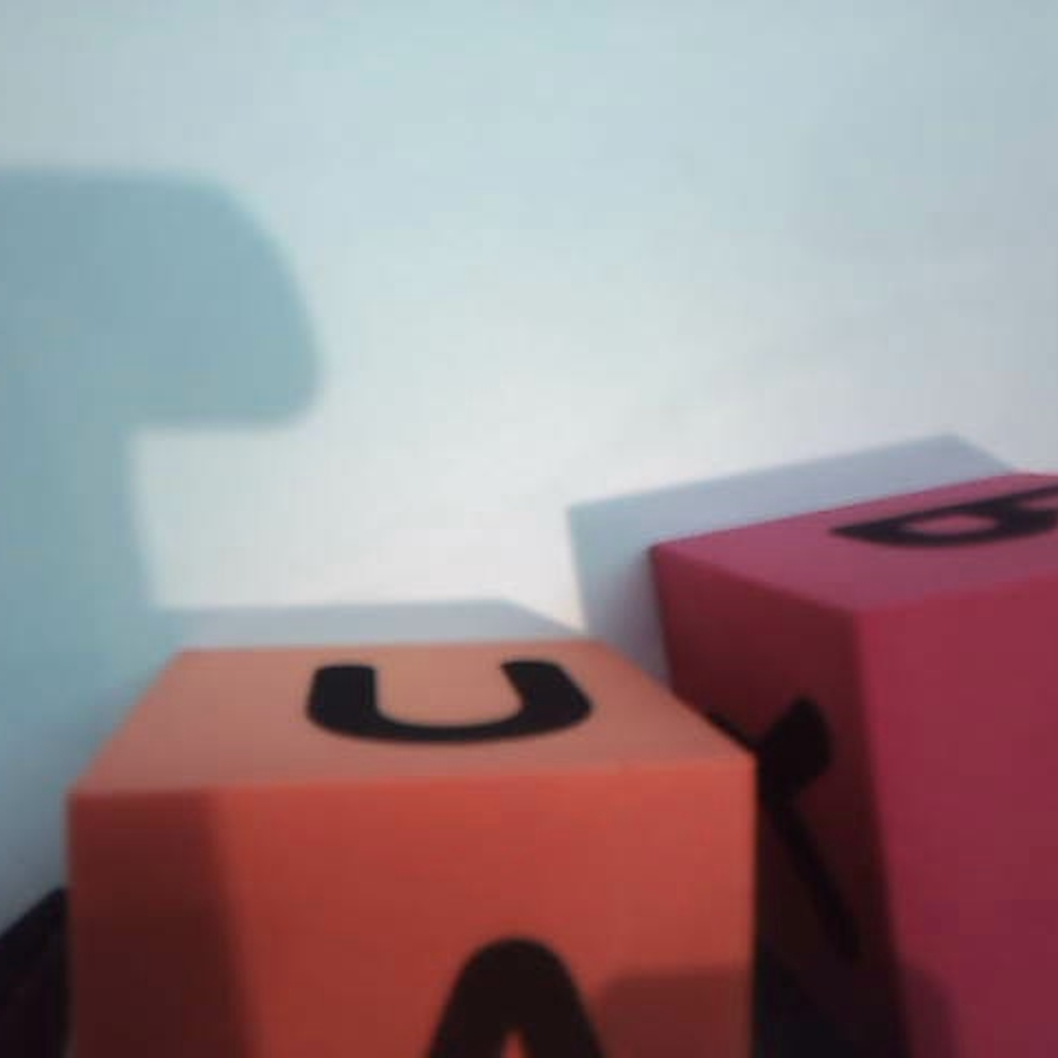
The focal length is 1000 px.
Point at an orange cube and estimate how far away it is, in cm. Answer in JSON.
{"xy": [364, 849], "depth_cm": 7.5}
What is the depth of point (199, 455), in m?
0.120
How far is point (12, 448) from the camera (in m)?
0.117
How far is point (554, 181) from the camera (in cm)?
12.4
